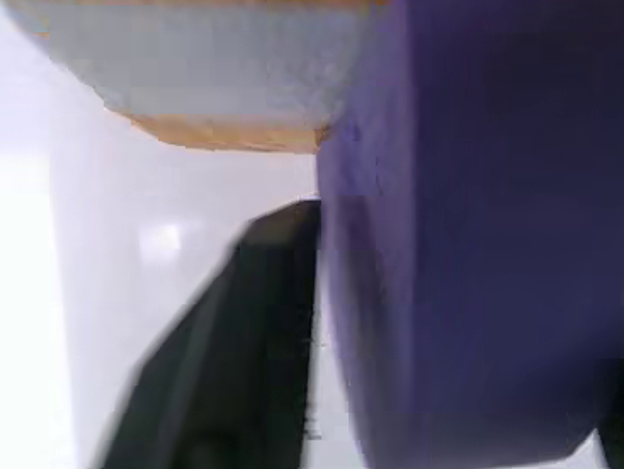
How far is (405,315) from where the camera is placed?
0.064 metres

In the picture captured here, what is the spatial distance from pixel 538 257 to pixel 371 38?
26mm

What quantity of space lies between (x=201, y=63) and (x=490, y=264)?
3.8cm

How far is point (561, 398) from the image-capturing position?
0.226 ft

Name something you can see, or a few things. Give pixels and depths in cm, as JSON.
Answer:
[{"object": "purple handle", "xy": [512, 204], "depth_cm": 5.8}]

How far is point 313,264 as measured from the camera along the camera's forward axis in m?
0.086

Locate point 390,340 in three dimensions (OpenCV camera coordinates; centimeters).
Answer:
(0.8, 1.1, 6.9)

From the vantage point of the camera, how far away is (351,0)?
5.9 centimetres

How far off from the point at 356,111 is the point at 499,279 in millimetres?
24

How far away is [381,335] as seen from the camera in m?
0.072

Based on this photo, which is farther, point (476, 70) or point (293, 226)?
point (293, 226)

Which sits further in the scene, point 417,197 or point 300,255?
point 300,255

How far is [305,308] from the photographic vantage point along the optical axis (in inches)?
3.20

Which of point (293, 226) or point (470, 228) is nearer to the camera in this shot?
point (470, 228)

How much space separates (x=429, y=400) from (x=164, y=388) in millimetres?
26

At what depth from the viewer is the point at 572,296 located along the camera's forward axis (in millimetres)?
62

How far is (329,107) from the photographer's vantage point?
0.083 metres

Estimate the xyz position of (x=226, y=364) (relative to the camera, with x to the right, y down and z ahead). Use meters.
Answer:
(-0.008, 0.012, 0.065)
